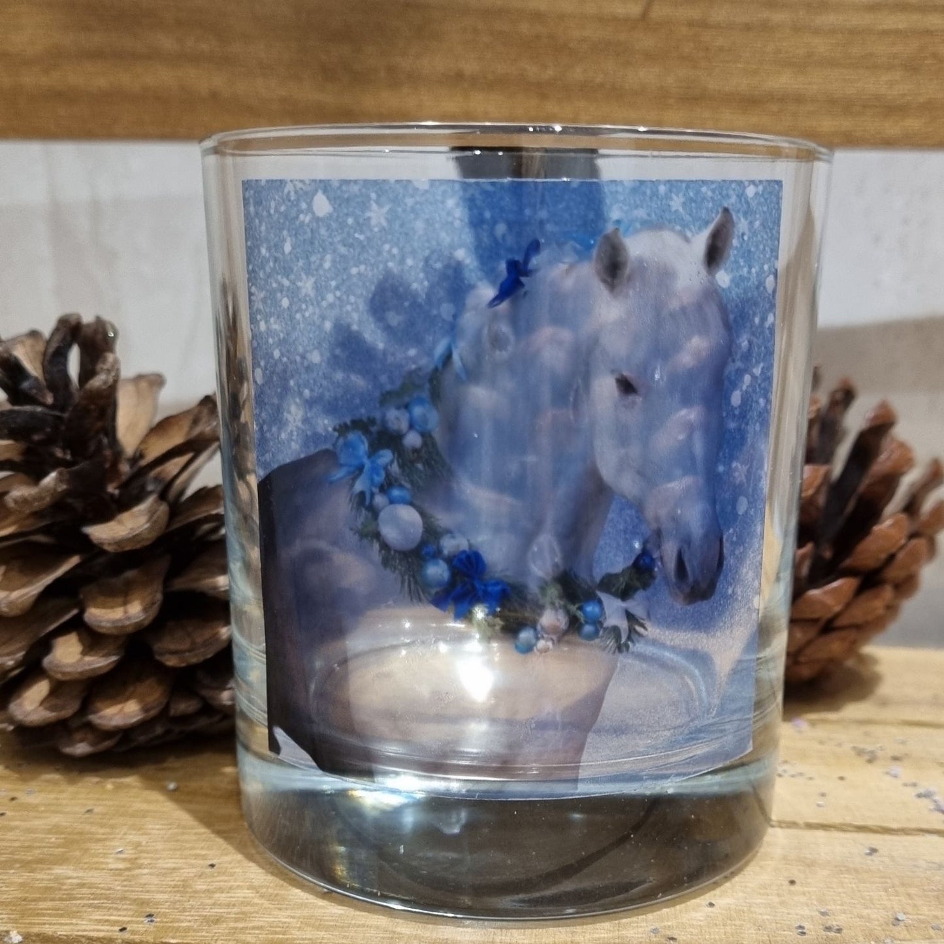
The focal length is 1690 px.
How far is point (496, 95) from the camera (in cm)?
29.3
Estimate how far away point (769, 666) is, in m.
0.24
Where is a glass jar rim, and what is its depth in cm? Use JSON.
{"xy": [507, 141], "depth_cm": 20.8}
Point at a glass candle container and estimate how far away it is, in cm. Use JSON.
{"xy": [509, 498], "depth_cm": 21.0}
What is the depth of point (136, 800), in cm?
25.7
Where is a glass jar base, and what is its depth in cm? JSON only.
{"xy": [508, 841], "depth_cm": 21.8}
